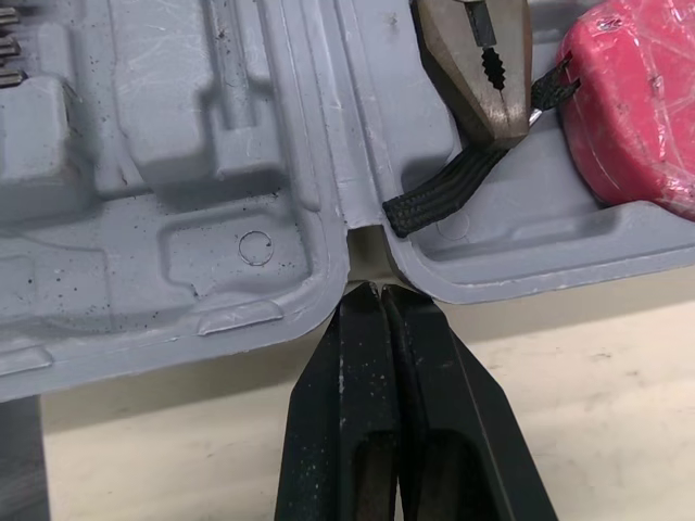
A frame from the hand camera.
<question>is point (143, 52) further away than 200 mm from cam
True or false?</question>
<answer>False.</answer>
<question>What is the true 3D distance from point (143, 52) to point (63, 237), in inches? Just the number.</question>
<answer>1.7</answer>
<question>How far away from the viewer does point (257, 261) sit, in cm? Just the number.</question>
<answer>9.9</answer>
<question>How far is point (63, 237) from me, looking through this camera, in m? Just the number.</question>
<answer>0.092</answer>
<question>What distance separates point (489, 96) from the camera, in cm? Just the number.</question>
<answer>9.7</answer>
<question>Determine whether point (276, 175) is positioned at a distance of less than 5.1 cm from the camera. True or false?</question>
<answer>False.</answer>
